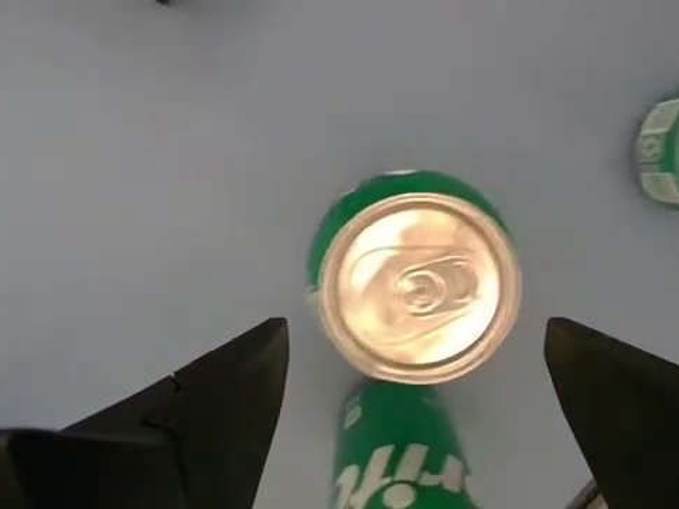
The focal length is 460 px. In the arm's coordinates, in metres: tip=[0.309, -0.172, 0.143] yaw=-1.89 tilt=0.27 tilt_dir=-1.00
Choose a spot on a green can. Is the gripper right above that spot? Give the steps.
Green can: at (413, 276)
Where the gripper would land: (409, 329)
Gap right in the picture ≈ 0.001 m
Gap up in the picture ≈ 0.014 m
Picture right, in the arm's axes = (cos(yaw), sin(yaw)) = (cos(-1.89), sin(-1.89)) = (-0.314, -0.949)
Picture up, in the arm's axes = (-sin(yaw), cos(yaw)) = (0.949, -0.314)
Move = gap right × picture right + gap up × picture up = 0.001 × (-0.314, -0.949) + 0.014 × (0.949, -0.314) = (0.013, -0.005) m
Target = tip + move = (0.309, -0.172) + (0.013, -0.005) = (0.322, -0.177) m
Distance to move = √(0.013² + (-0.005)²) = 0.014 m
Lined up (within 0.02 m)? 0.014 < 0.02, so yes
